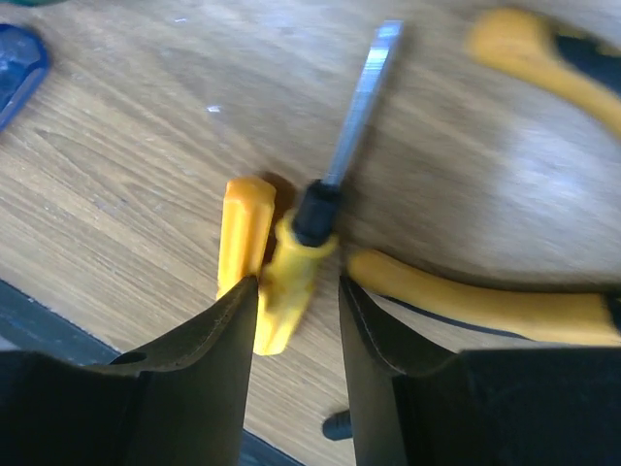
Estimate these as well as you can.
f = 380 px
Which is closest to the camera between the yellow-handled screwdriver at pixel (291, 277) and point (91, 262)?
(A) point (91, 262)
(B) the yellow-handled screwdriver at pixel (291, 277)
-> B
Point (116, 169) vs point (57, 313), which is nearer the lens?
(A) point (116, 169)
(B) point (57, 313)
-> A
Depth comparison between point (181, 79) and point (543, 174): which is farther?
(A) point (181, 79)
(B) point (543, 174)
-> A
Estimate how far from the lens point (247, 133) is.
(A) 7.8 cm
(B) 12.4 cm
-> B
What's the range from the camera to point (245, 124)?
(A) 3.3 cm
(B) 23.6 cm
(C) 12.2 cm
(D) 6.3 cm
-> C
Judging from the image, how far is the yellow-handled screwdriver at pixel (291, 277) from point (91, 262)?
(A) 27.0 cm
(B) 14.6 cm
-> B
